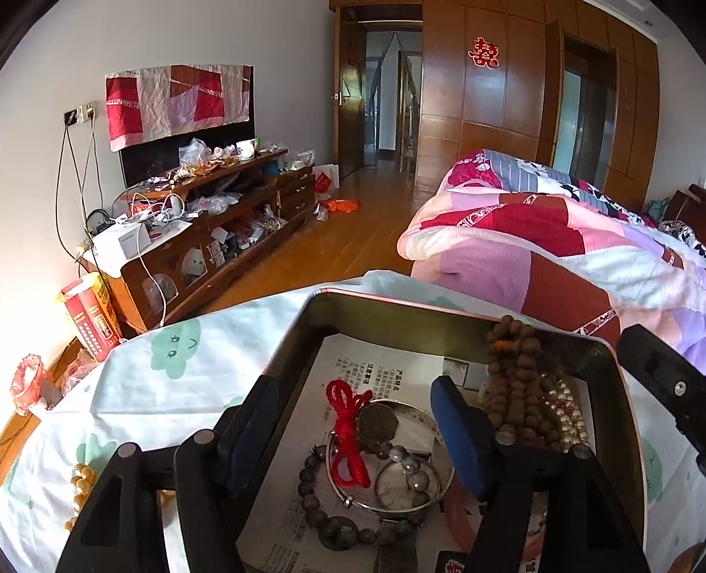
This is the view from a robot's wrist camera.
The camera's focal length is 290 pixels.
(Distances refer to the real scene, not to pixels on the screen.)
A straight line from the spot at pixel column 562, row 395 to the spot at pixel column 344, row 446 would be 4.6 inches long.
The vector from the spot at pixel column 470, row 395 to the spot at pixel column 258, row 478 has a length of 5.1 inches.
In the depth comparison of the spot at pixel column 515, row 347 and the spot at pixel column 159, row 277, the closer one is the spot at pixel column 515, row 347.
Of the spot at pixel column 470, row 395 and the spot at pixel column 258, row 478, the more remote from the camera is the spot at pixel column 470, row 395.
Between the spot at pixel column 446, row 91 and the spot at pixel column 562, row 395, the more distant from the lens is the spot at pixel column 446, row 91.
From where the picture was taken, the spot at pixel column 344, row 446 is about 4.5 inches away.
As the crow flies, the spot at pixel column 515, row 347 to the spot at pixel column 446, row 91 is 111.7 inches.
